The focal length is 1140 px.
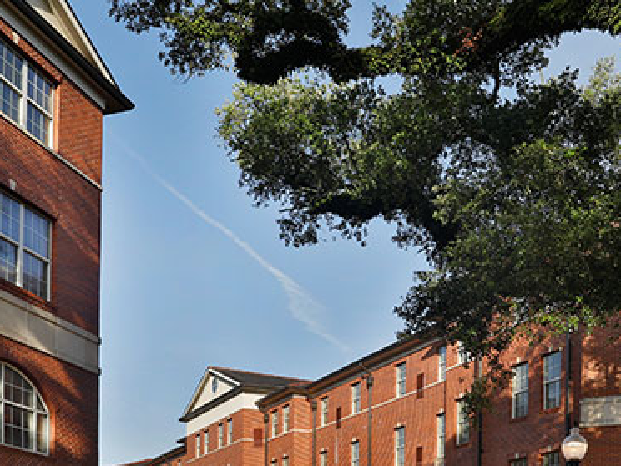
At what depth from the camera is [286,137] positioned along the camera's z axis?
3006 cm

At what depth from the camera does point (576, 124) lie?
2533cm

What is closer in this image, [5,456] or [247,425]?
[5,456]

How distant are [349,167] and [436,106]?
8.22 meters

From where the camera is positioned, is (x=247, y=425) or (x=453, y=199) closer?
(x=453, y=199)

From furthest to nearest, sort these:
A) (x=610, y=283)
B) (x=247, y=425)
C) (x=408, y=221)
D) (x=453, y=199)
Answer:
(x=247, y=425) → (x=408, y=221) → (x=453, y=199) → (x=610, y=283)

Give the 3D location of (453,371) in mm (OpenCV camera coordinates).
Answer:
(5610, 5444, 44348)

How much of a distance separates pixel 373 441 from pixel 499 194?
29.5 m

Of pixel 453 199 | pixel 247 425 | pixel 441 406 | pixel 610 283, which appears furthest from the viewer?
pixel 247 425

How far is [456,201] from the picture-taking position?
25.2 m

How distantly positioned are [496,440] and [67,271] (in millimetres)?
20360

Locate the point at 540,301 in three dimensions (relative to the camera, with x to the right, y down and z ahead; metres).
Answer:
(4.40, 1.31, 21.62)

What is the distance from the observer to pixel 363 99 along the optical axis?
2915 cm

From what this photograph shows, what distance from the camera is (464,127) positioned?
86.7 ft

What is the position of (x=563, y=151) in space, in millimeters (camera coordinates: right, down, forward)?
(4873, -1575, 21814)

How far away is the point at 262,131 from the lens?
30.2 metres

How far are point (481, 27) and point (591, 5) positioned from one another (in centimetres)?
238

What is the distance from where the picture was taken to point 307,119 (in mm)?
29630

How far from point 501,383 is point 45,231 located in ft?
37.6

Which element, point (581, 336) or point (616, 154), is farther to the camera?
point (581, 336)

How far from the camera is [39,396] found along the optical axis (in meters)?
23.3

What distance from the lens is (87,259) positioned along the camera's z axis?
25.9m

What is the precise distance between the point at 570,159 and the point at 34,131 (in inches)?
444
